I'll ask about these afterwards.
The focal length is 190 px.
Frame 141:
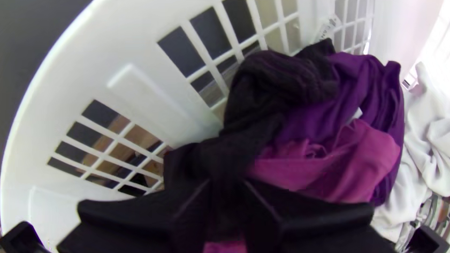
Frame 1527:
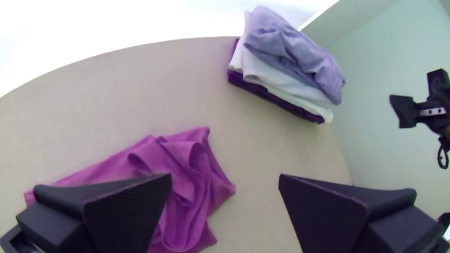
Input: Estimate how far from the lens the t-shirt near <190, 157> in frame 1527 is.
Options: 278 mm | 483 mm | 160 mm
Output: 278 mm
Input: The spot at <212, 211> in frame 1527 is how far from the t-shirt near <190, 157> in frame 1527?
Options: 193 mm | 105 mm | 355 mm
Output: 105 mm
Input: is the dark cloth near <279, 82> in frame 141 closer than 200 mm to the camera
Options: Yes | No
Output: Yes
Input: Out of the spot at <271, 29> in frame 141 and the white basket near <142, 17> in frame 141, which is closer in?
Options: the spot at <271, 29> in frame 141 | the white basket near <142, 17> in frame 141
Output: the white basket near <142, 17> in frame 141
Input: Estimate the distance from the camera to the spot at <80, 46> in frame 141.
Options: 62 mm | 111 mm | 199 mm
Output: 62 mm
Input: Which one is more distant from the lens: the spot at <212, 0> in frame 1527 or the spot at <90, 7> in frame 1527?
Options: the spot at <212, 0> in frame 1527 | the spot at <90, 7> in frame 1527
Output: the spot at <212, 0> in frame 1527
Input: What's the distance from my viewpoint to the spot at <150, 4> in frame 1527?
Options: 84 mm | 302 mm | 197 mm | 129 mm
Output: 302 mm
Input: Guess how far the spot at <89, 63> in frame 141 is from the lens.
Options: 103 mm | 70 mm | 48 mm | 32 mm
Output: 70 mm
